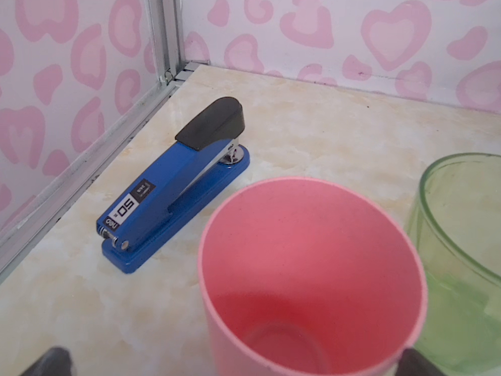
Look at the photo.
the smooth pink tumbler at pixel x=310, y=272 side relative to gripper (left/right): right
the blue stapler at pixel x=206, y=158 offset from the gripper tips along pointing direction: 7.1 inches
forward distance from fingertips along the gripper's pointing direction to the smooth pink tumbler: 3.0 inches
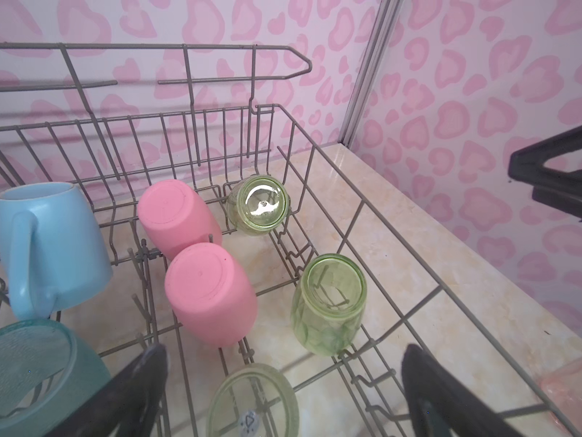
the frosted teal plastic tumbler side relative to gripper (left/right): left
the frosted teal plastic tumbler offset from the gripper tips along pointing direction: 1.4 inches
